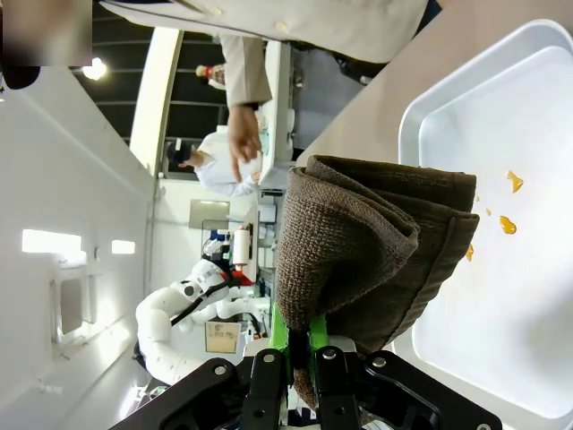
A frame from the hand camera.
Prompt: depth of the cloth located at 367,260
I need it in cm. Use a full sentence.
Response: The cloth located at 367,260 is at a depth of 11.6 centimeters.

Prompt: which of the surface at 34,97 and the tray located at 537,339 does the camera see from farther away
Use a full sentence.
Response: Of the pair the surface at 34,97 and the tray located at 537,339, the one farther out is the surface at 34,97.

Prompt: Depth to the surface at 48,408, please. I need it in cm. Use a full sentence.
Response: Relative to the camera, the surface at 48,408 sits at a depth of 183.1 centimeters.

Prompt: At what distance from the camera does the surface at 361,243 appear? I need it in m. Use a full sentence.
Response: Along the camera's viewing axis, the surface at 361,243 is 0.113 meters out.

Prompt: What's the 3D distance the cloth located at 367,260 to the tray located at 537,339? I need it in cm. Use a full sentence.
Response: The actual distance between the cloth located at 367,260 and the tray located at 537,339 is close to 23.1 centimeters.

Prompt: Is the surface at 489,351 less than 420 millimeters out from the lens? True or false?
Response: True

